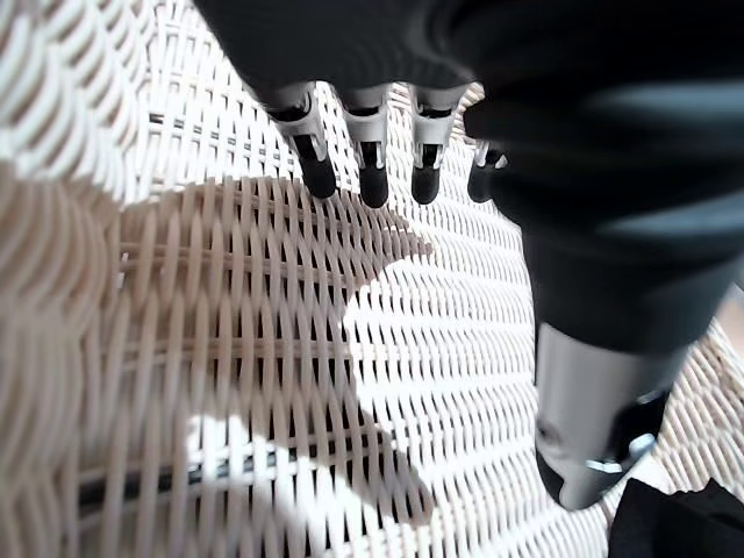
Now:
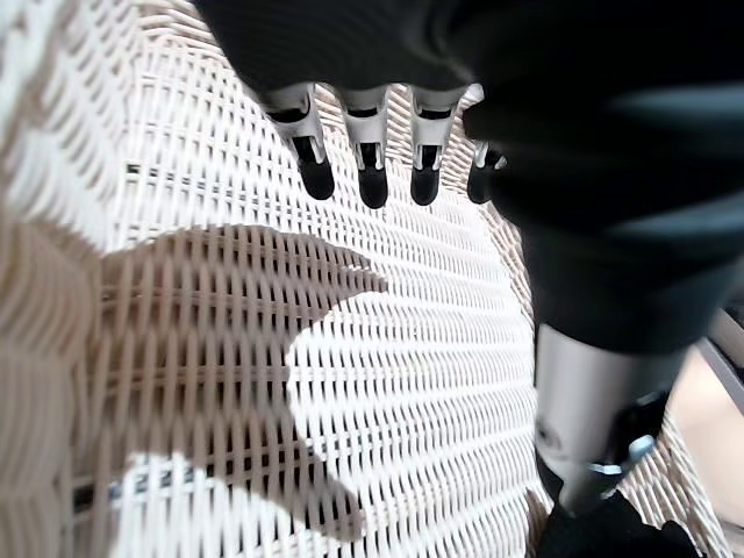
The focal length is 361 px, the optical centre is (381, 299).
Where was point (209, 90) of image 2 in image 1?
hidden
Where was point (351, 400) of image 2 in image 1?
[403, 383]
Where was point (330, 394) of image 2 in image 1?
[383, 375]
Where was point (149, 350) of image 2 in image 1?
[177, 317]
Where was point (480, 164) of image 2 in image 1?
on the gripper
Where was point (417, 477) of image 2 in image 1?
[486, 473]
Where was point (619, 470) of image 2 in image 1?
on the gripper
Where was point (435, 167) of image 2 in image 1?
on the gripper
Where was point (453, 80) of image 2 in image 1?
on the gripper
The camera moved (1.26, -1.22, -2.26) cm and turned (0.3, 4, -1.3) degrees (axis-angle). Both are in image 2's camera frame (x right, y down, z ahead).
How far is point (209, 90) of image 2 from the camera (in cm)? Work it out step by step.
In image 1: hidden, so can't triangulate
Depth by eye ≈ 18.9 cm
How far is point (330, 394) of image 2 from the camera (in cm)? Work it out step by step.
In image 1: (383, 375)
Lens distortion: small
With the camera's turn undone = (383, 375) rotated by (-0.3, -4, 1.3) degrees = (356, 377)
Disparity in x = 356 - 330 = 26 px
Pixels from centre = 356 - 381 = -25 px
Depth = (focal length × move right - pixels from centre × move ahead) / disparity = (361 × 1.26 - (-25) × (-2.26)) / 26 = (454.86 - 56.5) / 26 = 398.36 / 26 = 15.3 cm
